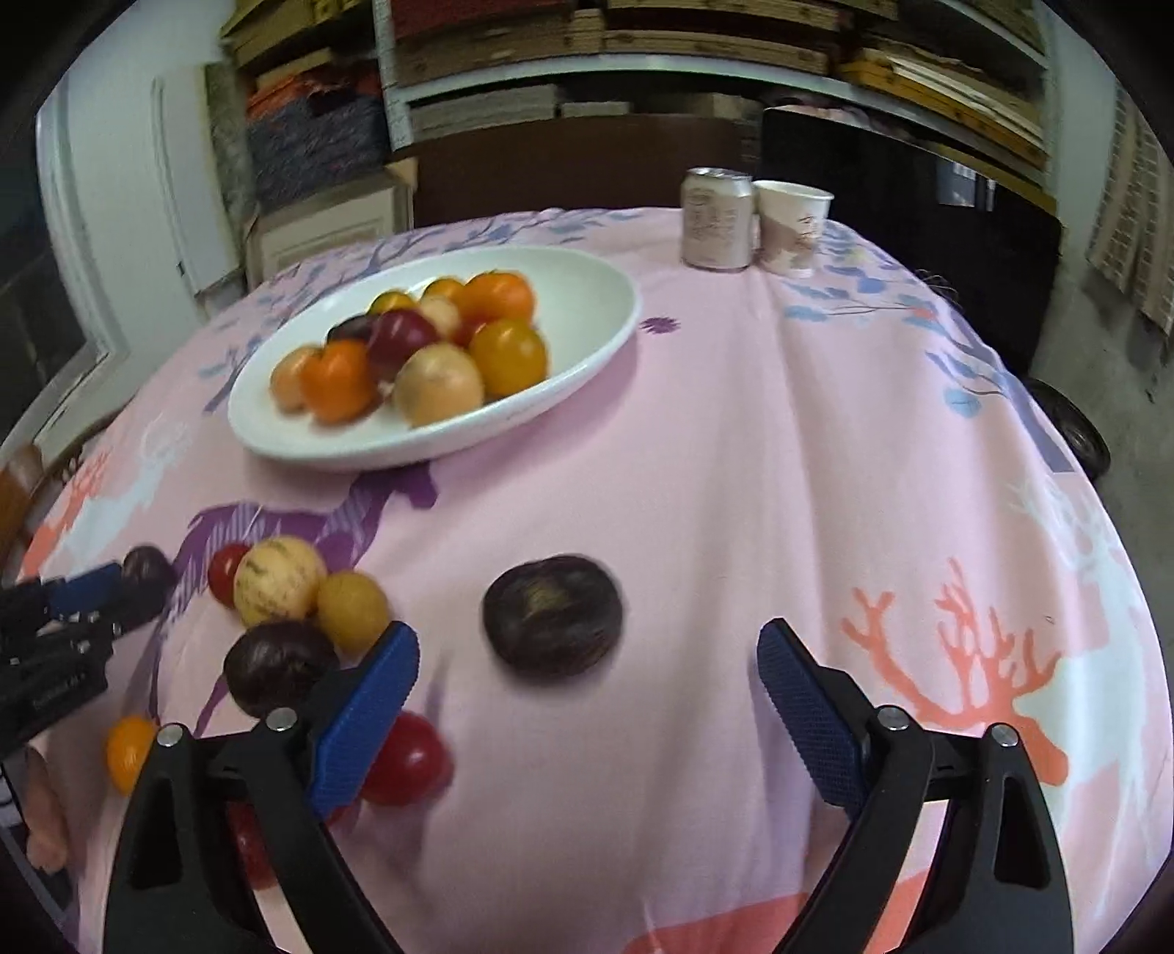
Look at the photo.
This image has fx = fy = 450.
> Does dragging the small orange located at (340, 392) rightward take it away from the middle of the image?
no
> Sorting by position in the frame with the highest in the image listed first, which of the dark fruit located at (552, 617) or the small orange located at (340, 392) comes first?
the small orange
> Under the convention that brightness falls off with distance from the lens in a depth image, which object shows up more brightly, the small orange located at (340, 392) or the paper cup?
the small orange
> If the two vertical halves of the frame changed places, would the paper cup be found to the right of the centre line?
no
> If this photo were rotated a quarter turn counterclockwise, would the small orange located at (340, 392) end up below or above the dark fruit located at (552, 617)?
below
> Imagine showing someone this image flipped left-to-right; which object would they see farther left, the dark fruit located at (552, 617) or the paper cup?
the paper cup
